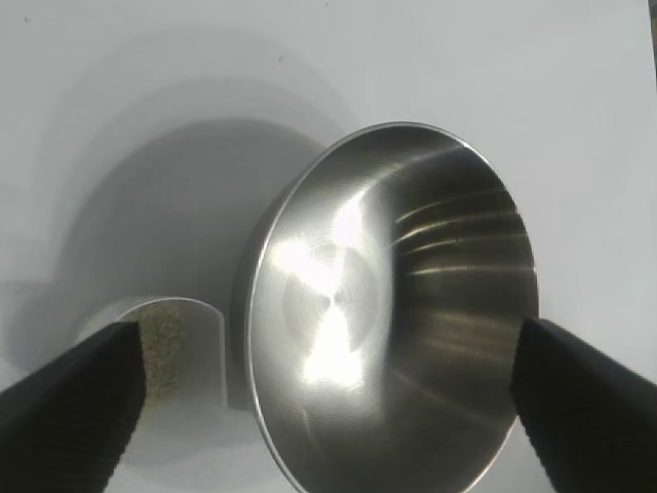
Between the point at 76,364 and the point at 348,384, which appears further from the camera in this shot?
the point at 348,384

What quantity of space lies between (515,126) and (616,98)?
0.169m

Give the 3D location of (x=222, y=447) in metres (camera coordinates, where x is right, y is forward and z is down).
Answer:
(-0.071, 0.336, 0.135)

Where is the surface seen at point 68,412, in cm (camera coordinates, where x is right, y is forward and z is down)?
(-4.5, 9.1, 3.1)

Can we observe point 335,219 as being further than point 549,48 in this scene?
No

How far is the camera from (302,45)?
0.368 meters

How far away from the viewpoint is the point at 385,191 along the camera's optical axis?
0.349 meters

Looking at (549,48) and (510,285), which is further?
(549,48)

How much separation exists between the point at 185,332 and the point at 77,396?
23.0 centimetres

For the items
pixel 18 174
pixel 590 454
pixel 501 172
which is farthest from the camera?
pixel 501 172

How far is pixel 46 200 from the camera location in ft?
0.934

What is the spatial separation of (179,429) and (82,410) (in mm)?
244

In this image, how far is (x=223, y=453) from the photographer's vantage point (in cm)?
33.6

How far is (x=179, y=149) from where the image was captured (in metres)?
0.325

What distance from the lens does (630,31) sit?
57.7 cm

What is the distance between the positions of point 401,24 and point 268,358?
0.269 m

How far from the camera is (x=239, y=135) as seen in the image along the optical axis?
0.345 meters

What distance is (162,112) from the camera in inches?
12.56

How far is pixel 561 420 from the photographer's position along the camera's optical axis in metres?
0.103

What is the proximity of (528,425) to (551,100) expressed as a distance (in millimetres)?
457

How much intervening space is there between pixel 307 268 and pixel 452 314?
106 millimetres

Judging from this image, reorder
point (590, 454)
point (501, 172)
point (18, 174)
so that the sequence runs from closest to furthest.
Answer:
point (590, 454), point (18, 174), point (501, 172)

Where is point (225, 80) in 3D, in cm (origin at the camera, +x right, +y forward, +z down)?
(-7.0, 34.0, -9.7)
